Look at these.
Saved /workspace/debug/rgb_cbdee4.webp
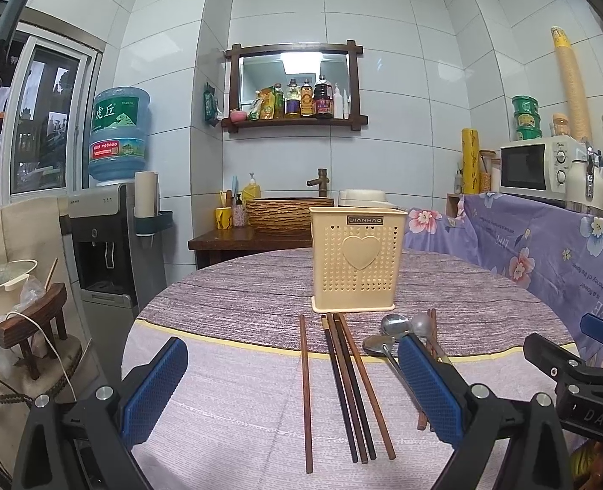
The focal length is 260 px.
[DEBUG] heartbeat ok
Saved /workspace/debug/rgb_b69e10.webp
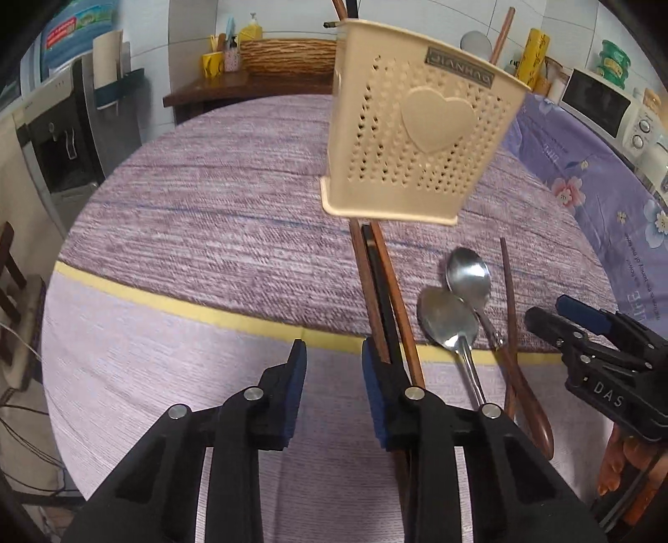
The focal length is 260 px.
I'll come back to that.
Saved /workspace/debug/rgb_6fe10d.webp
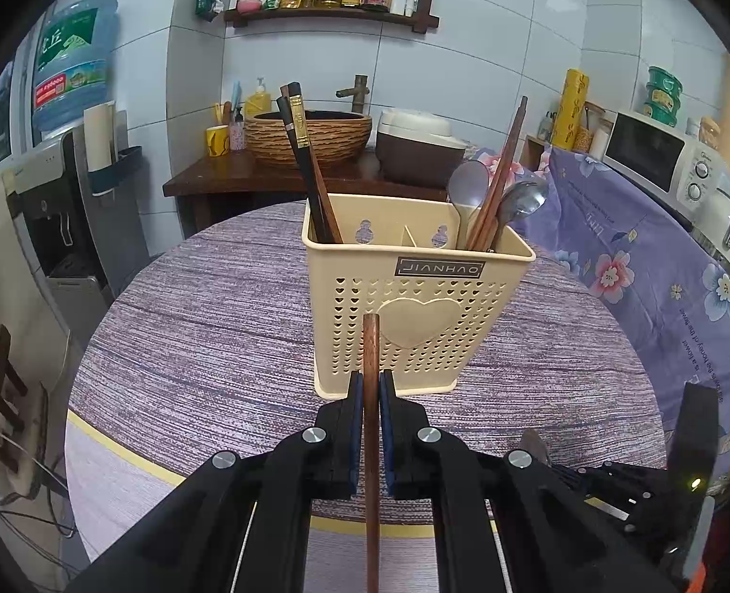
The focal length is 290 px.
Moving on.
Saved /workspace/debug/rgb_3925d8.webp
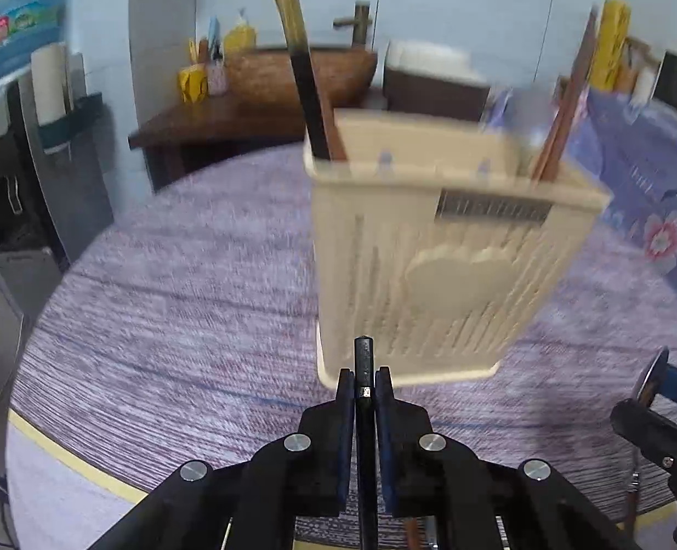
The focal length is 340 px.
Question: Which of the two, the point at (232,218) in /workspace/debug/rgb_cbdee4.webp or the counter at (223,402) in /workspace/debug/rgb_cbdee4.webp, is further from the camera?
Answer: The point at (232,218) in /workspace/debug/rgb_cbdee4.webp

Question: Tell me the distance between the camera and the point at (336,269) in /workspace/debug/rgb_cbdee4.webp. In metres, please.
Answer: 0.373 m

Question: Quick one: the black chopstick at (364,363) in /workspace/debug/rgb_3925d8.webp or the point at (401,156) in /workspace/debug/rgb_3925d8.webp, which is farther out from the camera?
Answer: The point at (401,156) in /workspace/debug/rgb_3925d8.webp

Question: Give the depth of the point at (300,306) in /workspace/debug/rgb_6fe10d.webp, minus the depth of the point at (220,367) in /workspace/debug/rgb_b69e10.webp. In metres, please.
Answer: 0.196 m

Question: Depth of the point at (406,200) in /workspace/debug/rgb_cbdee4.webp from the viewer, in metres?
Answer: 1.366 m

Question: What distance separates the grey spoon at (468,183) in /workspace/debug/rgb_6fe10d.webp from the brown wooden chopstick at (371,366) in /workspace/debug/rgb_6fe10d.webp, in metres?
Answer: 0.148 m

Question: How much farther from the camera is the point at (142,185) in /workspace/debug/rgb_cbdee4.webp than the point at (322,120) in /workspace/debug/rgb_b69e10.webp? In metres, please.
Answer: 0.438 m

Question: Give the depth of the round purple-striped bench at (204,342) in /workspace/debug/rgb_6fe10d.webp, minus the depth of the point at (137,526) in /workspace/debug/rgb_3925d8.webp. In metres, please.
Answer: 0.221 m

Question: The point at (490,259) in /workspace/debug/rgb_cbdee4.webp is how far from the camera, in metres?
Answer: 0.892 m

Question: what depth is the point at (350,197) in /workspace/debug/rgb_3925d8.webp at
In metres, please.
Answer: 0.116 m

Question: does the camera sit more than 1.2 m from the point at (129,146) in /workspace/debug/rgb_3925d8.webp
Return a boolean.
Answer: False

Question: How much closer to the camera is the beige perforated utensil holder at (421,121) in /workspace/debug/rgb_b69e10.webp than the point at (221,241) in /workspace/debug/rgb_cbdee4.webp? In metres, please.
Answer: 0.833 m

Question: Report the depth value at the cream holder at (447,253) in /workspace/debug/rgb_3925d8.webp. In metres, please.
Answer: 0.136 m

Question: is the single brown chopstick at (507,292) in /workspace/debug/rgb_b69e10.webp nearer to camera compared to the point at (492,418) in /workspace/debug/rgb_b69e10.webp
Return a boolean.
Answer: False

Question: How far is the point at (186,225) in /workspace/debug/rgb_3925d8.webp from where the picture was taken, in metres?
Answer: 0.347 m

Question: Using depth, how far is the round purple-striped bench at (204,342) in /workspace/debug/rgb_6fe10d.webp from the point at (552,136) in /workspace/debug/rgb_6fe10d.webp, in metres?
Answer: 1.259 m

